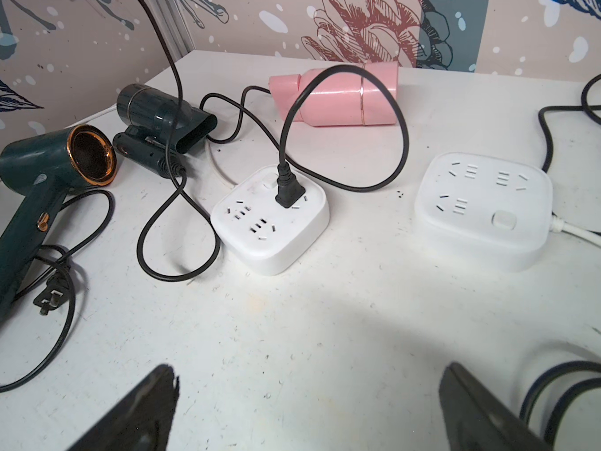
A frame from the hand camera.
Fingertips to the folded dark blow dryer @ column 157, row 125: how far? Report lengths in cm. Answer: I estimate 38 cm.
